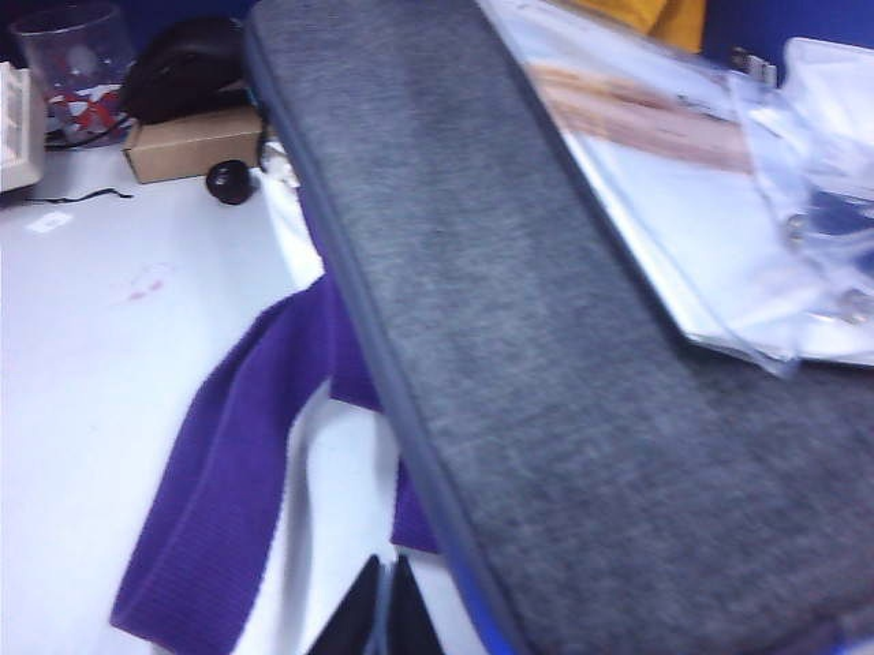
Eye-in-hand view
Query: In this image, is the purple strap at x=193, y=579 less than 2.4 inches from the tips of the fingers?
Result: No.
Query: What is the fingertip distance to the grey fabric case at x=635, y=494? Answer in inches.
Result: 2.8 inches.
Query: How much more forward travel do the fingers need to be level with the black ball at x=228, y=183? Answer in inches.
Result: 13.1 inches.
Query: Lateral shift needed to align the end effector with the black ball at x=228, y=183? Answer in inches.
Result: Left 5.5 inches.
